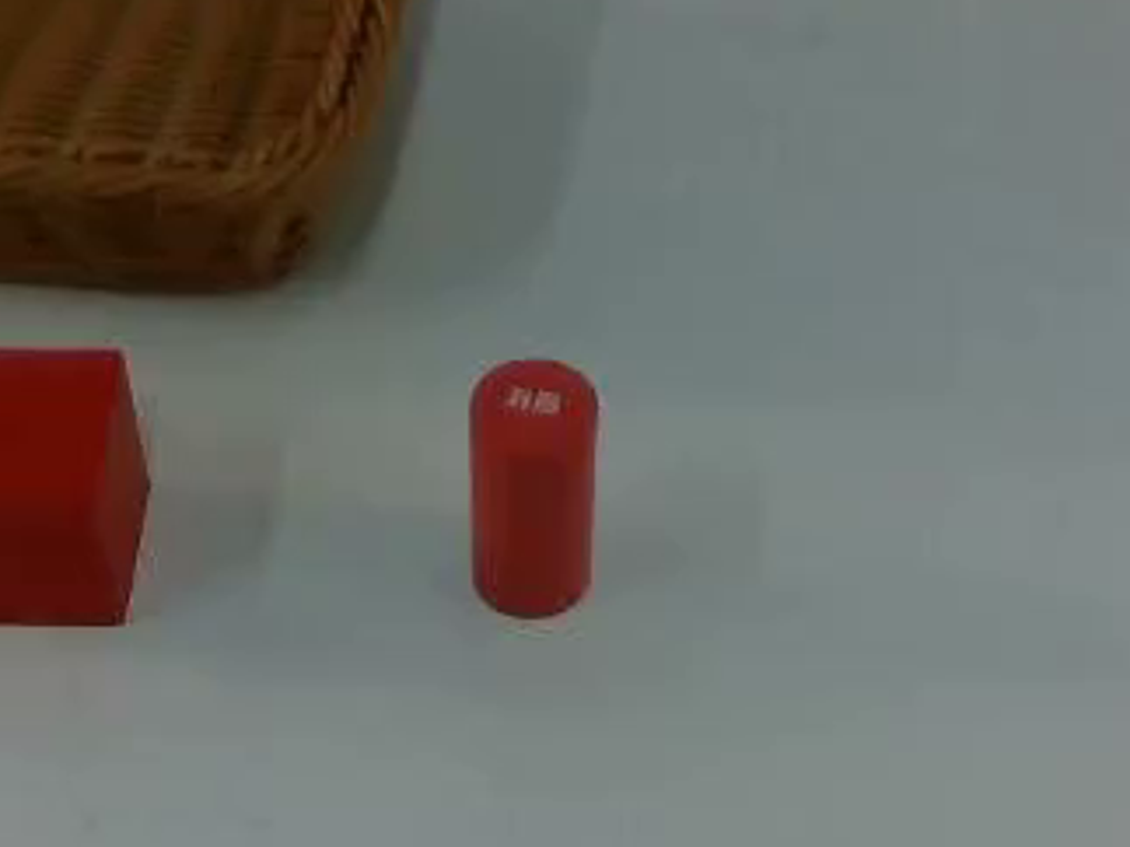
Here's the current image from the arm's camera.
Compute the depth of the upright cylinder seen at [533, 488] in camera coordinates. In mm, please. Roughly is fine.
Around 478 mm.
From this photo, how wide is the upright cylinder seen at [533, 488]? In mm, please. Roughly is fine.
Around 29 mm.
